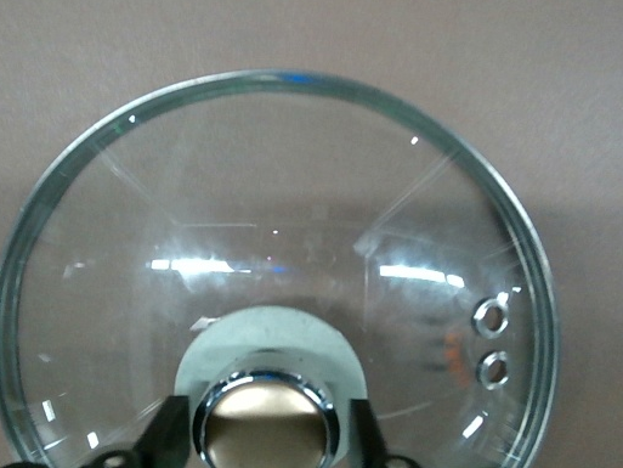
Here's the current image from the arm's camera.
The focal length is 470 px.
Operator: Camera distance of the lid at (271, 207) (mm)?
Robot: 195mm
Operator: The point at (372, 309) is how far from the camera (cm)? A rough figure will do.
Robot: 20cm
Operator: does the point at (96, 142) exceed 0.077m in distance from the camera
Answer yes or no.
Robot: yes
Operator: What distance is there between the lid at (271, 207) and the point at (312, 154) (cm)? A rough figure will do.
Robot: 3cm
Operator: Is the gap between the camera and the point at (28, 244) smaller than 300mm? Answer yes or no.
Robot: yes
